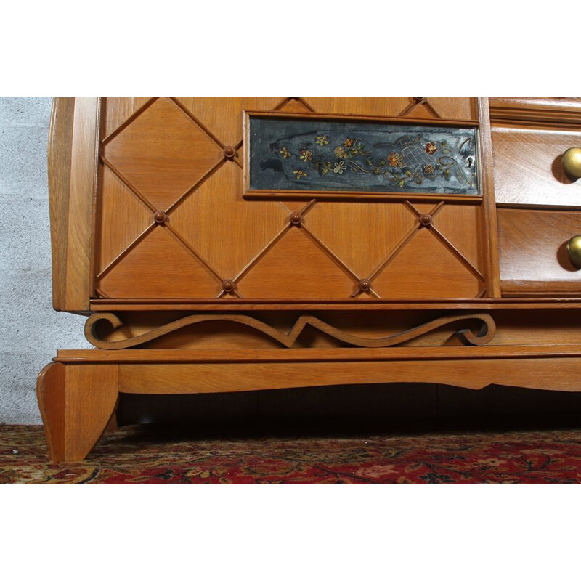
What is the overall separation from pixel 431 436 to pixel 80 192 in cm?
87

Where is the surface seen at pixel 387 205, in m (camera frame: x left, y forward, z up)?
(-0.19, 0.95, 0.17)

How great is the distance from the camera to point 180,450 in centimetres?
90

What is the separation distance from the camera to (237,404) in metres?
1.31

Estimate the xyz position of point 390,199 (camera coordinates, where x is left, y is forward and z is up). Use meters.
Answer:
(-0.20, 0.95, 0.18)

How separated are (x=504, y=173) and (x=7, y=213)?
1298 millimetres

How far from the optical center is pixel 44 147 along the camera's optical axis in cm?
135

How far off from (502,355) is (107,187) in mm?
808

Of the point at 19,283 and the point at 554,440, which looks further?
the point at 19,283

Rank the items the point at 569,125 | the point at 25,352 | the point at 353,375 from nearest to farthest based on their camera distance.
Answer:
1. the point at 353,375
2. the point at 569,125
3. the point at 25,352

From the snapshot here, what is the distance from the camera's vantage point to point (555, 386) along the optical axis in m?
0.89

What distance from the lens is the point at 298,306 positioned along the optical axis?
89 cm

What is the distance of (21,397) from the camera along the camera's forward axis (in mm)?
1294

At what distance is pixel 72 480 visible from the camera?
694mm

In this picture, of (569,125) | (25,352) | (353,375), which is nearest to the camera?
(353,375)

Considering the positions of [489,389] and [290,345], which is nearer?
[290,345]

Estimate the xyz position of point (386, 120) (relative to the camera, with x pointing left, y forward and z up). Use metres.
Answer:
(-0.20, 0.97, 0.35)

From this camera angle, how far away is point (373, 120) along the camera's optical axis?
97 cm

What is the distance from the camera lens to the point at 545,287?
101 cm

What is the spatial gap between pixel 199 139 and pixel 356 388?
2.62ft

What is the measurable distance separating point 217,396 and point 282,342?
49 cm

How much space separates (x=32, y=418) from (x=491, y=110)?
1.39 metres
